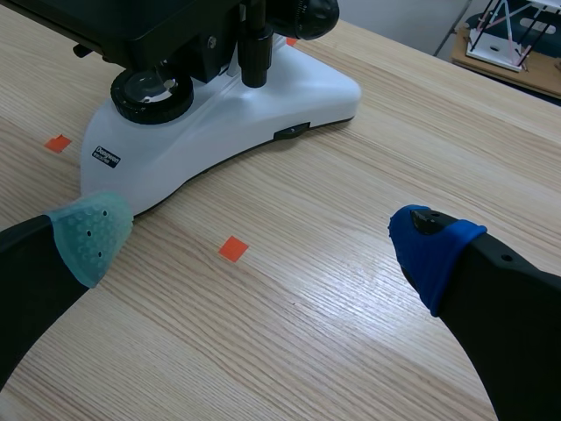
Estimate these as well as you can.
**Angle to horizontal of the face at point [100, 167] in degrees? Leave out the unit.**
25

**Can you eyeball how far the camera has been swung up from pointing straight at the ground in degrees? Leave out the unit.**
31

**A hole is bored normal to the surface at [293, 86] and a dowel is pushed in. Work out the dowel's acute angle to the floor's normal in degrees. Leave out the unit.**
14

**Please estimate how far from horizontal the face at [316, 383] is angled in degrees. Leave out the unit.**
0

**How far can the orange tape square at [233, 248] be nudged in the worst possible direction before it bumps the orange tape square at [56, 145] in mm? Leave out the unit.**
196

